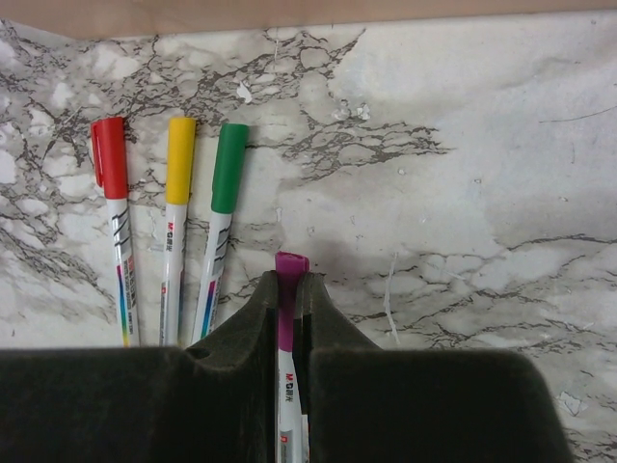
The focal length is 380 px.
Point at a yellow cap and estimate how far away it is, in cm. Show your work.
Position in the image: (180, 147)
Edge pixels: (178, 204), (182, 118)
Apparent size = sqrt((182 - 178)^2 + (204 - 118)^2) = 86 px
Physical size: about 4.0 cm
Depth = focal length * physical size / apparent size = 380 * 4.0 / 86 = 17.7 cm
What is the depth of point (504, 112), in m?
0.140
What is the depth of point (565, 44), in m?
0.130
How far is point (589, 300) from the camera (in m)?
0.144
